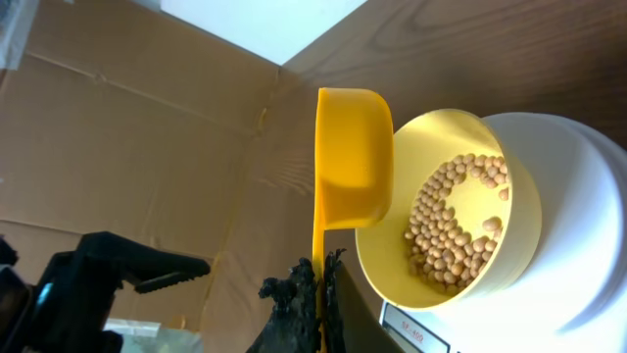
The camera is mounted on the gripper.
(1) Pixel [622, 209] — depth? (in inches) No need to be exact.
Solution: 6 inches
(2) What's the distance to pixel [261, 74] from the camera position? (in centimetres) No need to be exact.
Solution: 94 centimetres
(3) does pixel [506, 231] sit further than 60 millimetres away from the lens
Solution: yes
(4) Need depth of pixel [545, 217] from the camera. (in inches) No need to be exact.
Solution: 6 inches
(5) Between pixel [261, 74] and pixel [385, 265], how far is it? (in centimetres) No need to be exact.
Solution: 83 centimetres
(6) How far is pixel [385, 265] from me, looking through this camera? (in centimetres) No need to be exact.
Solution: 22 centimetres
